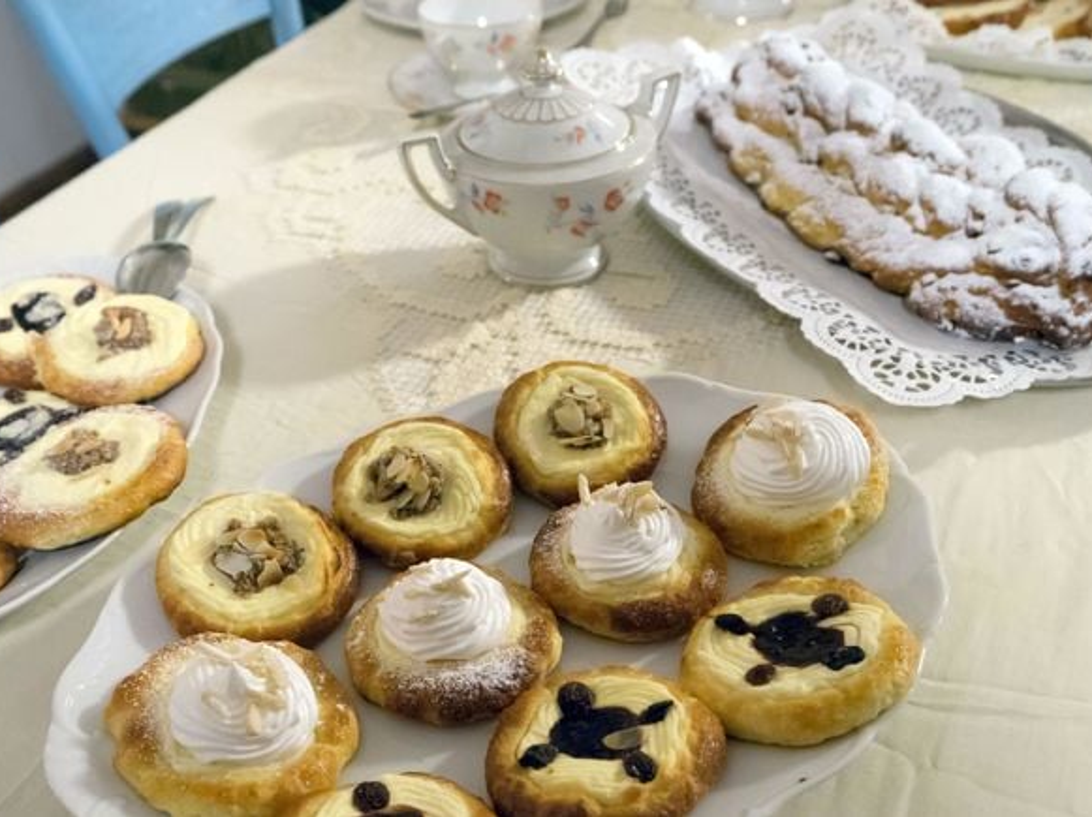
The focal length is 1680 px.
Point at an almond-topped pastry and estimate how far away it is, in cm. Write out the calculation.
Position in the image: (450, 643)
Edges: (344, 654), (557, 632)
Size in the image = √((557 − 344)² + (654 − 632)²) = 214 px
Physical size ≈ 8.6 cm
Distance = focal length × physical size ÷ size in the image = 1680 × 8.6 ÷ 214 = 67.5 cm
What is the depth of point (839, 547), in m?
0.713
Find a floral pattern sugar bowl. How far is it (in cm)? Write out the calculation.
Position in the image: (546, 171)
Edges: (442, 215), (673, 106)
Size in the image = √((673 − 442)² + (215 − 106)²) = 255 px
Physical size ≈ 13.3 cm
Distance = focal length × physical size ÷ size in the image = 1680 × 13.3 ÷ 255 = 87.6 cm
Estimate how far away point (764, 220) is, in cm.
96.9
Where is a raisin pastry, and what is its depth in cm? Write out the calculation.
Position in the image: (799, 660)
Edges: (681, 671), (921, 650)
Size in the image = √((921 − 681)² + (671 − 650)²) = 241 px
Physical size ≈ 9.4 cm
Distance = focal length × physical size ÷ size in the image = 1680 × 9.4 ÷ 241 = 65.5 cm
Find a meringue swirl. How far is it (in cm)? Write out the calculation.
Position in the image: (243, 705)
Edges: (170, 697), (318, 714)
Size in the image = √((318 − 170)² + (714 − 697)²) = 149 px
Physical size ≈ 5.7 cm
Distance = focal length × physical size ÷ size in the image = 1680 × 5.7 ÷ 149 = 64.3 cm
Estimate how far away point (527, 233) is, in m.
0.894
